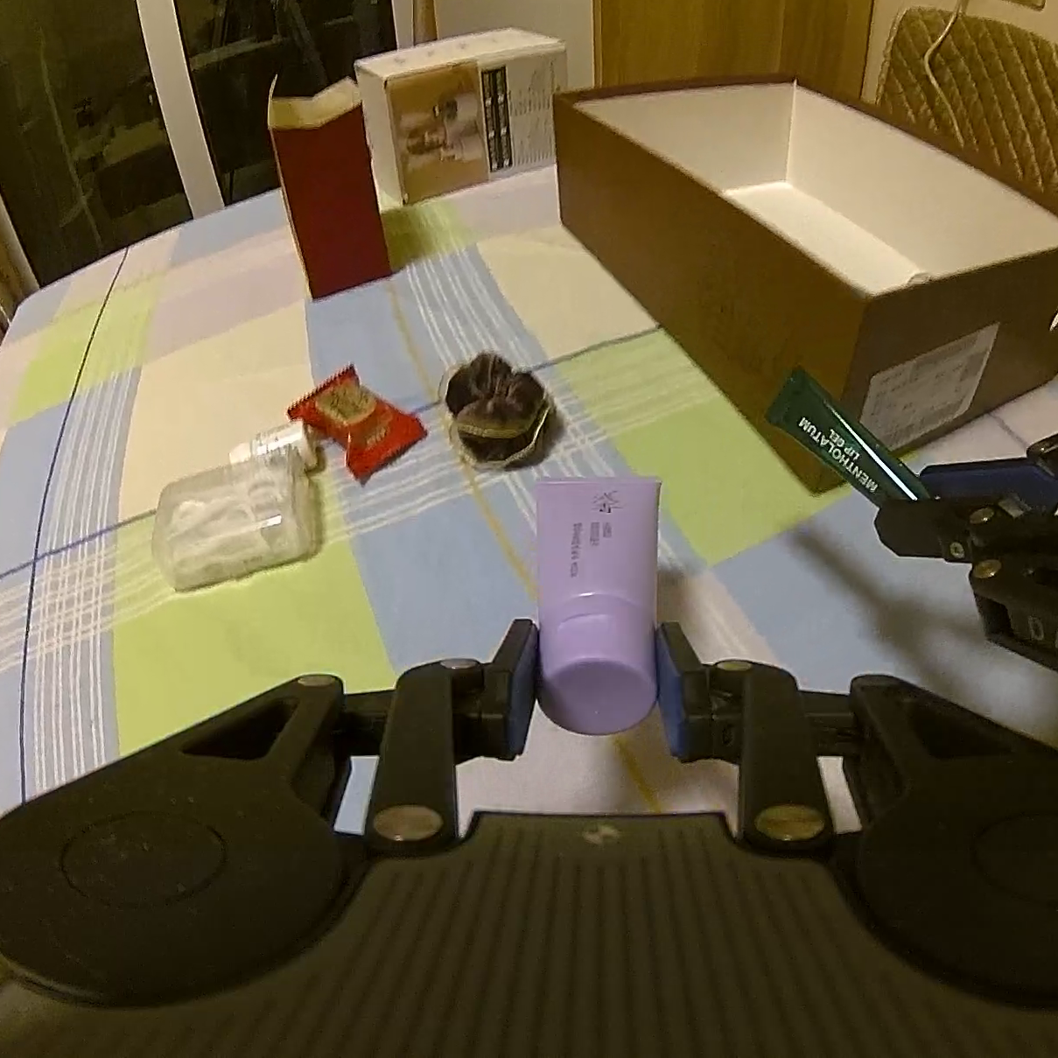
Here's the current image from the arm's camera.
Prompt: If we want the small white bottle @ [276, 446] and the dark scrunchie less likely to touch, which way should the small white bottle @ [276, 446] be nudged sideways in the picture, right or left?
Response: Left.

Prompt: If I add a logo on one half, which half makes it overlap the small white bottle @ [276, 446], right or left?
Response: Left.

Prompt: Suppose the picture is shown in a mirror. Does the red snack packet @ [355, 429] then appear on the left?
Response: No.

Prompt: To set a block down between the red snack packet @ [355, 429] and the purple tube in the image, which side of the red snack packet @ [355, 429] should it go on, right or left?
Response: Right.

